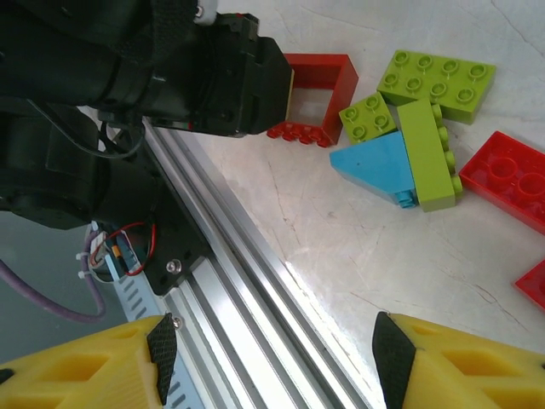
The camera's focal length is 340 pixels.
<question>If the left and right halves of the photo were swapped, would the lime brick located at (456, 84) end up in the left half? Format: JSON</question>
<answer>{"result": "yes"}</answer>
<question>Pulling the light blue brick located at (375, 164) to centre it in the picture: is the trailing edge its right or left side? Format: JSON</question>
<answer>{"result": "right"}</answer>
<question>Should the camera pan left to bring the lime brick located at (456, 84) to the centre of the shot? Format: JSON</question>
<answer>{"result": "no"}</answer>
